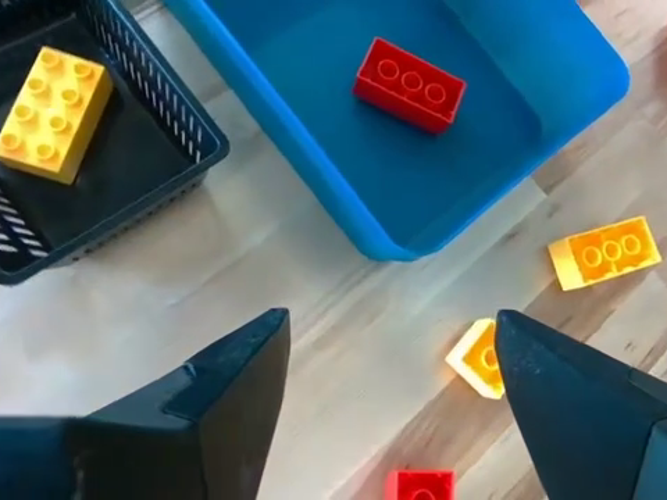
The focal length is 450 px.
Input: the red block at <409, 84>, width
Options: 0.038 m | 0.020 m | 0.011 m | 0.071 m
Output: 0.038 m
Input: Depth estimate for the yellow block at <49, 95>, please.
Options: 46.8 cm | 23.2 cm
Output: 23.2 cm
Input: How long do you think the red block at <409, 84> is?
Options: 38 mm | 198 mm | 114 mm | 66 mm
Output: 66 mm
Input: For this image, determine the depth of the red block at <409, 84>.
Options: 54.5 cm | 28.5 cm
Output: 28.5 cm
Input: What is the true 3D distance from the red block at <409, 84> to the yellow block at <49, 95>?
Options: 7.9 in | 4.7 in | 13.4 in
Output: 7.9 in
